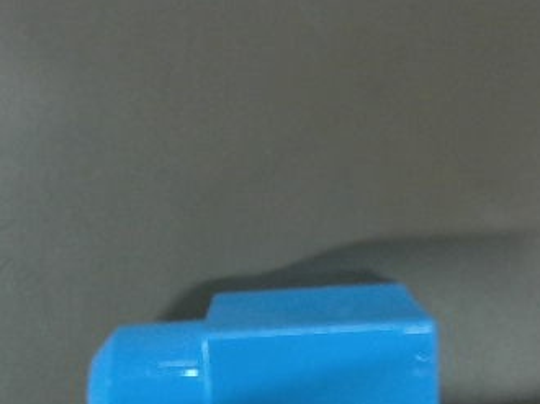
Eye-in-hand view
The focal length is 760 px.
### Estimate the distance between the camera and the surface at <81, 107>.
The surface at <81, 107> has a depth from the camera of 14.4 centimeters.

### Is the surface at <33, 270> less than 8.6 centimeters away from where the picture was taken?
Nope.

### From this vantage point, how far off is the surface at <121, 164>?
The camera's distance to the surface at <121, 164> comes out to 14.5 centimeters.

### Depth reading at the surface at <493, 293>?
The distance from the camera to the surface at <493, 293> is 14.8 centimeters.

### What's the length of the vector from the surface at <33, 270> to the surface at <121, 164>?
The real-world distance between the surface at <33, 270> and the surface at <121, 164> is approximately 2.7 centimeters.

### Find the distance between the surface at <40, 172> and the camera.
The surface at <40, 172> lies at roughly 14.5 centimeters from the camera.

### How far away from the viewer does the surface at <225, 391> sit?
The range from the camera to the surface at <225, 391> is 12.0 centimeters.

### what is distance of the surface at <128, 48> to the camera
From the lens, the surface at <128, 48> is about 14.3 centimeters away.

